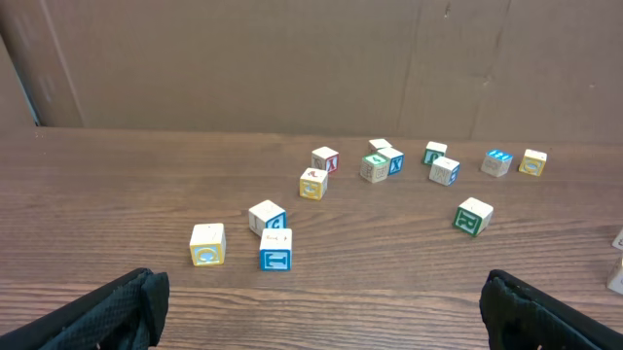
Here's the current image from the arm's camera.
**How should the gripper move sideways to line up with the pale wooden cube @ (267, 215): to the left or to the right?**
left

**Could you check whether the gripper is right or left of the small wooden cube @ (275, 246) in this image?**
right

